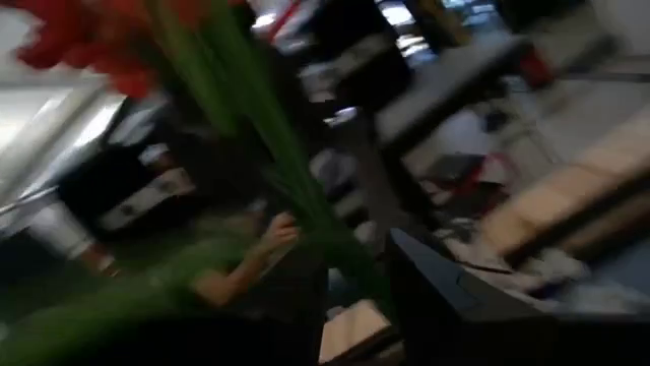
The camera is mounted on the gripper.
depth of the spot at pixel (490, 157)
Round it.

The spot at pixel (490, 157) sits about 207 centimeters away.

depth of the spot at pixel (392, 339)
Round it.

The spot at pixel (392, 339) sits about 44 centimeters away.

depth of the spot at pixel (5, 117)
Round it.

The spot at pixel (5, 117) sits about 315 centimeters away.

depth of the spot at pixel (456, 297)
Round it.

The spot at pixel (456, 297) sits about 6 centimeters away.

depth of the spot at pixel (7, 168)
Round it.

The spot at pixel (7, 168) sits about 353 centimeters away.

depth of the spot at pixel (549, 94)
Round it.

The spot at pixel (549, 94) sits about 250 centimeters away.

